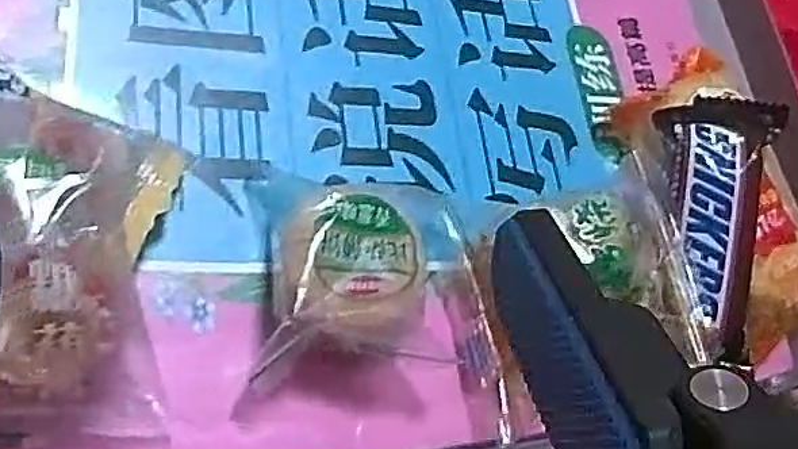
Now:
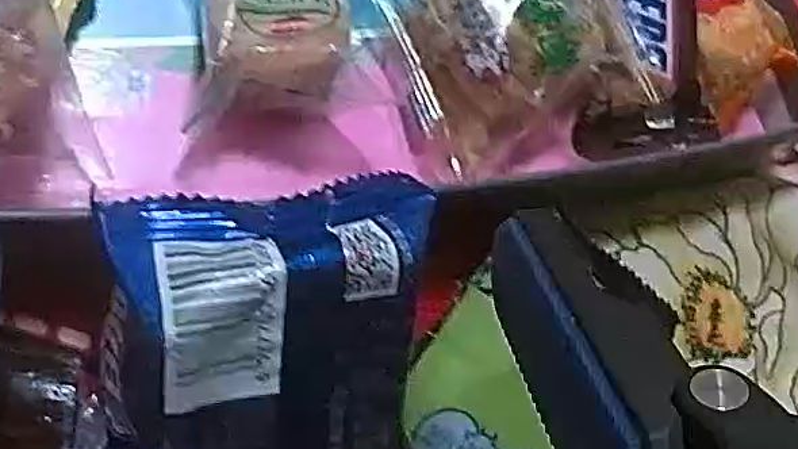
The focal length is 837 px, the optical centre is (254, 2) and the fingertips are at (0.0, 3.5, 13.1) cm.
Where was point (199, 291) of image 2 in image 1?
out of view
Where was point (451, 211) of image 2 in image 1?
out of view
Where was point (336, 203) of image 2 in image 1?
out of view
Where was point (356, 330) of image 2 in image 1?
out of view
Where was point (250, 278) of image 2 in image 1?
out of view
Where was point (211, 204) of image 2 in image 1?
out of view
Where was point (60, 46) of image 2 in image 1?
[129, 278]
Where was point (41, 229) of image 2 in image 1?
out of view
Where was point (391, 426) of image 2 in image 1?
out of view
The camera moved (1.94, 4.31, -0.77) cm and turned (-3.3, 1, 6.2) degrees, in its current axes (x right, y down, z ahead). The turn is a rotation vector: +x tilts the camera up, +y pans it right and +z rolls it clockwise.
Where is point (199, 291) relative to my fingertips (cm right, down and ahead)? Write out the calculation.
Match in image 1: out of view, so can't triangulate
Depth by eye ≈ 13.2 cm
Right of the camera ≈ -0.9 cm
Down from the camera ≈ 4.8 cm
Offset = (right, down, depth) − fingertips = (-0.9, 4.8, 13.2) − (0.0, 3.5, 13.1) = (-0.9, 1.3, 0.1) cm
Between the fingers? maybe
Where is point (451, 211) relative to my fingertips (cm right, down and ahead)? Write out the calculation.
Match in image 1: out of view, so can't triangulate
Depth by eye ≈ 17.4 cm
Right of the camera ≈ 4.3 cm
Down from the camera ≈ 4.5 cm
Offset = (right, down, depth) − fingertips = (4.3, 4.5, 17.4) − (0.0, 3.5, 13.1) = (4.3, 1.0, 4.3) cm
Between the fingers? no
